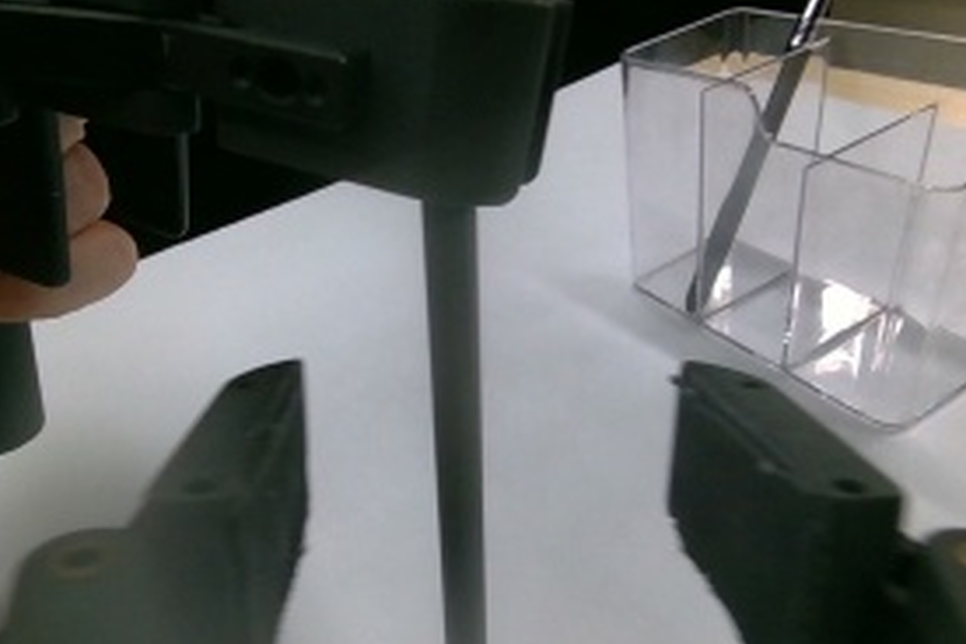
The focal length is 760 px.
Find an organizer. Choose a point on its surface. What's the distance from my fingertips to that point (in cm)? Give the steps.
Where the fingertips would meet: at (484, 428), depth ~ 11.2 cm
Organizer: at (855, 271), depth ~ 22.4 cm
Forward = object depth - fingertip depth = 22.4 - 11.2 = 11.2 cm
Right of the fingertips ~ 11.9 cm
Down from the fingertips ~ -3.8 cm
Straight-line distance = sqrt(forward**2 + right**2 + down**2) = sqrt(11.2**2 + 11.9**2 + (-3.8)**2) = 16.8 cm
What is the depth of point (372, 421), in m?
0.298
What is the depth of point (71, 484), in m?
0.306
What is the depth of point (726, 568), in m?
0.086
